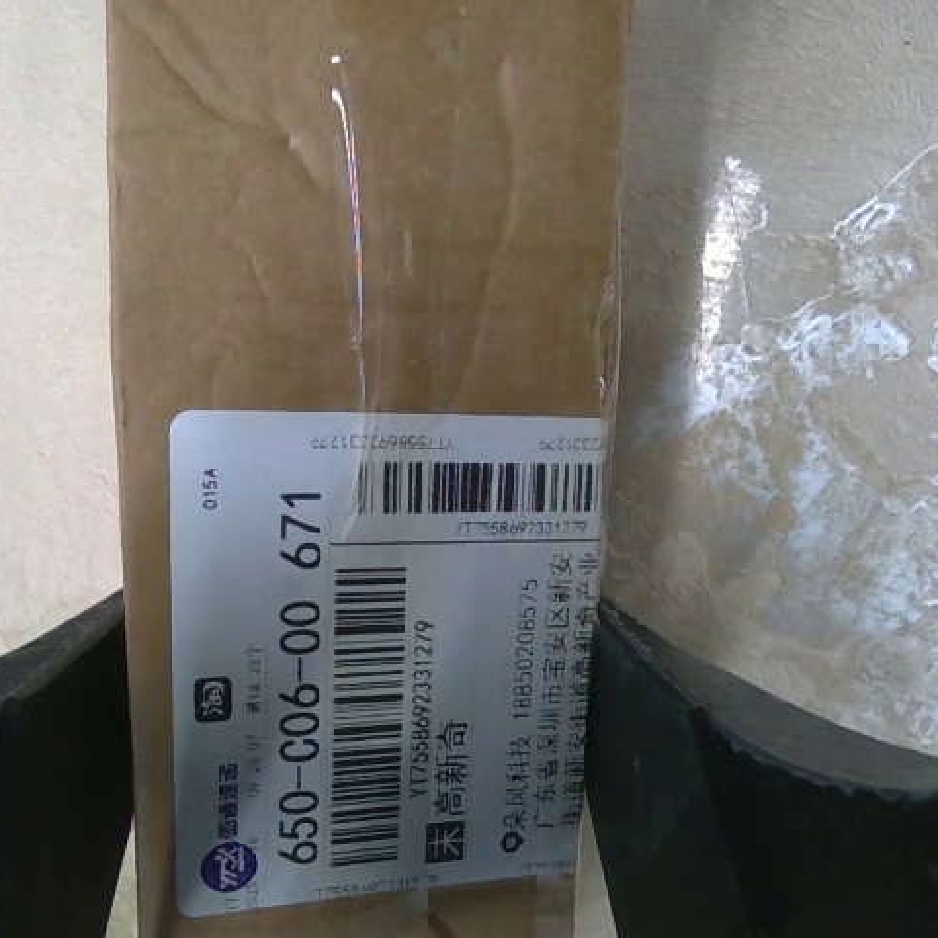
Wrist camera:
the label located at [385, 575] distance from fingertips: 0.03 meters
